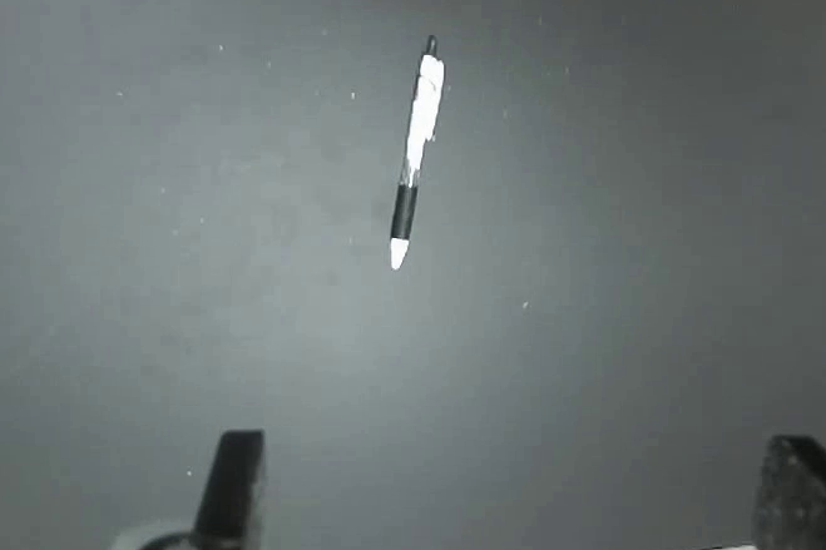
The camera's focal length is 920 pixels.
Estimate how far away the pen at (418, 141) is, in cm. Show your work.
Actual span ≈ 14.1 cm
Endpoints: (395, 270), (437, 42)
Apparent span = √((437 − 395)² + (270 − 42)²) = 232 px
Depth = focal length × actual span / apparent span = 920 × 14.1 / 232 = 55.9 cm
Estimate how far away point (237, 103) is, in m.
0.55
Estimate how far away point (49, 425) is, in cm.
62.2
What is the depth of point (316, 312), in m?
0.61
